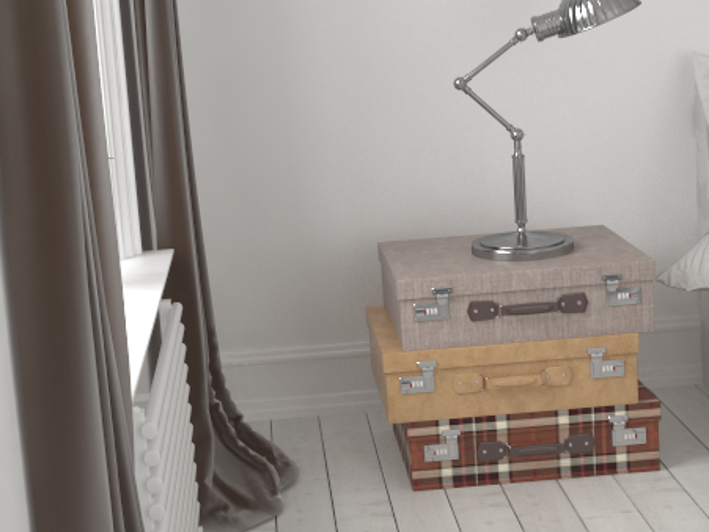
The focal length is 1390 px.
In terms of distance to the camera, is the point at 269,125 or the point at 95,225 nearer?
the point at 95,225

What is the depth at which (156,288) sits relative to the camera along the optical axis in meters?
2.95

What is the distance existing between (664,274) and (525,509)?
955mm

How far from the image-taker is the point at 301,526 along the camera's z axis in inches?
134

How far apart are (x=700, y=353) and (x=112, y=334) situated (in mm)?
2725

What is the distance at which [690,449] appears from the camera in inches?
148

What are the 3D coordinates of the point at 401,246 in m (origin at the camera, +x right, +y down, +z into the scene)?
(0.13, -0.06, 3.87)

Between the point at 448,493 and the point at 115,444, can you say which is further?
the point at 448,493

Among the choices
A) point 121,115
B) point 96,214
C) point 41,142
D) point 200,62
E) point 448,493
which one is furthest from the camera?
point 200,62

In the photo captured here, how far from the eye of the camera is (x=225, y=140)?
4071 millimetres

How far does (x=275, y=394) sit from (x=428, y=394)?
0.82 meters

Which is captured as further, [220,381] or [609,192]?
[609,192]

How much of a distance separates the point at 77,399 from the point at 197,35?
2.45m

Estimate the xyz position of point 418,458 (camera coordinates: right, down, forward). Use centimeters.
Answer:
(16, 49, 356)

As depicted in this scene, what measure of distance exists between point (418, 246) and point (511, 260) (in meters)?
0.35

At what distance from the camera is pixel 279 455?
3713 mm

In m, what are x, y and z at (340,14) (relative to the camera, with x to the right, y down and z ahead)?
(-0.04, -0.73, 4.02)

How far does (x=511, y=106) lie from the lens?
162 inches

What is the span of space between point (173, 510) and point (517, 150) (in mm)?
1503

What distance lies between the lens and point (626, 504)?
3.42m

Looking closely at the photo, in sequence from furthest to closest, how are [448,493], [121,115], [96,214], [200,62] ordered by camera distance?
[200,62]
[448,493]
[121,115]
[96,214]

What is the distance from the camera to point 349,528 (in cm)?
337

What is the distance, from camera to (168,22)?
3.34 metres
